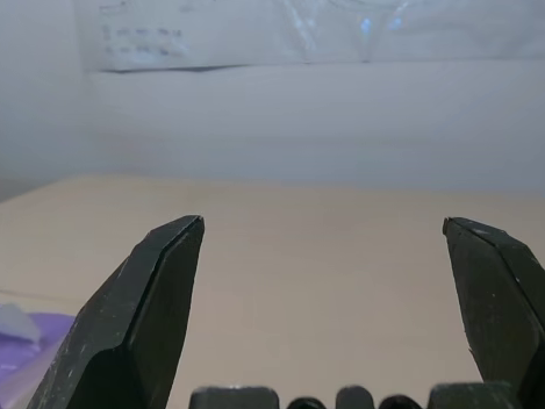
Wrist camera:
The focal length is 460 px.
Using depth, how far is the surface at (456, 157) from the surface at (542, 70)? Roughly is fine.
0.3 m

camera to the surface at (312, 90) distance pls
Roughly is fine.
1.4 m

From the camera, how far is the surface at (410, 181)? Roughly is fine.
1.4 m

Let me know the depth of the surface at (542, 70). Roughly is fine.
1.2 m

0.6 m: is the surface at (456, 157) farther than that from the camera?
Yes

Between the surface at (335, 227) and the surface at (6, 169), what's the distance? Roughly is fine.
1.5 m

What's the z-distance of the surface at (6, 169) from the camera? Roughly is fine.
1.8 m

